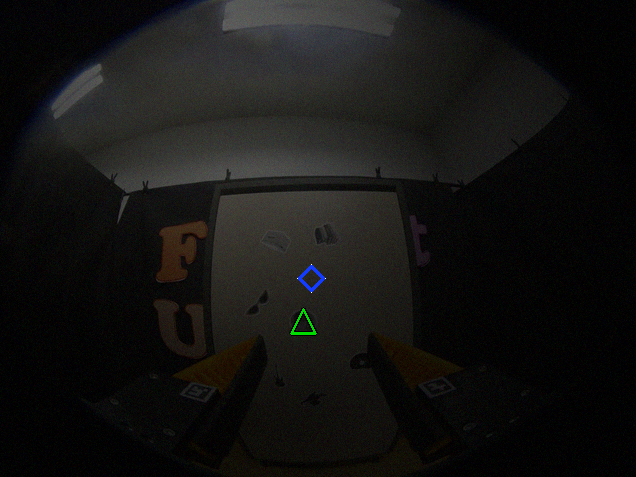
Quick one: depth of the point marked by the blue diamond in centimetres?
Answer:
33.8
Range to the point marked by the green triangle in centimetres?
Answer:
31.6
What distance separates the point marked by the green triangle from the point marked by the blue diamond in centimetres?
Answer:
8.0
